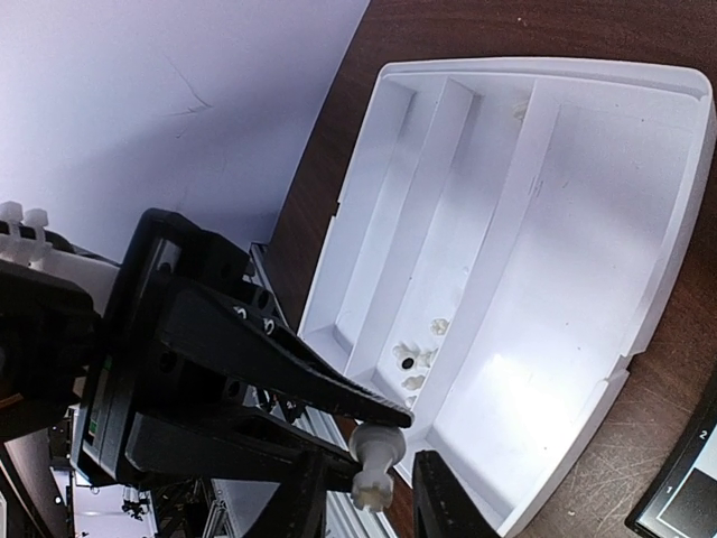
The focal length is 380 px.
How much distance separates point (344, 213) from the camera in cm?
34.4

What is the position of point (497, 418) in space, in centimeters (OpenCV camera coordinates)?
(8.6, 9.8, 22.2)

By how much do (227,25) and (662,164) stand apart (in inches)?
20.12

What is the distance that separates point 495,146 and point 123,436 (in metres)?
0.267

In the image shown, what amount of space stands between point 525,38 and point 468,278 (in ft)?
0.621

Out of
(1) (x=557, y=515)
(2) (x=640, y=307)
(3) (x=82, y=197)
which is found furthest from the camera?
(3) (x=82, y=197)

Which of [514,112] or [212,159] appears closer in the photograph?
[514,112]

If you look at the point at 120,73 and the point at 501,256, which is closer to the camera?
the point at 501,256

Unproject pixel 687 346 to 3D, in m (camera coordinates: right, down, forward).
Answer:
(0.160, 0.040, 0.138)

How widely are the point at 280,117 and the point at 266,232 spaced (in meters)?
0.203

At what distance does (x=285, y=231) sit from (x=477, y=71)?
372 mm

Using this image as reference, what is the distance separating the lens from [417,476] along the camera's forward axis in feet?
0.272

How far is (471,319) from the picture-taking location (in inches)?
9.31

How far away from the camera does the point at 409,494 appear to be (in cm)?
27.7

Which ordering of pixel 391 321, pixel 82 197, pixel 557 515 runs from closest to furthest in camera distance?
1. pixel 557 515
2. pixel 391 321
3. pixel 82 197

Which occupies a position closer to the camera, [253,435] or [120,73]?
[253,435]

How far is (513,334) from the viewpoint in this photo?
8.78 inches

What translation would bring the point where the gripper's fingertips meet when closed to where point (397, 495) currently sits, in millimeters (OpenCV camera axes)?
(27, 144, 195)

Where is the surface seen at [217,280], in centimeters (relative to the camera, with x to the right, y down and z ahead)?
(-5.9, 0.6, 14.5)

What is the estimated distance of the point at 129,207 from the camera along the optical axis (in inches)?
19.55

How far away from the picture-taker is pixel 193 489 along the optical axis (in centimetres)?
316.5

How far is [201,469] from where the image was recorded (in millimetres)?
92

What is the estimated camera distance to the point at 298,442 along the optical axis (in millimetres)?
124

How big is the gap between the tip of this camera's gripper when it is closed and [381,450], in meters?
0.009

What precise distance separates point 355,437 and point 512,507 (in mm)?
169

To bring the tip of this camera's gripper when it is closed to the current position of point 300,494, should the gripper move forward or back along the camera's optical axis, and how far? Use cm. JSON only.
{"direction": "back", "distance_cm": 2.2}

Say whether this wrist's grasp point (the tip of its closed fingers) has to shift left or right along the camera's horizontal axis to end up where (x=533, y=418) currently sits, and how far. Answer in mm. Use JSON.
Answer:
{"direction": "right", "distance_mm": 101}
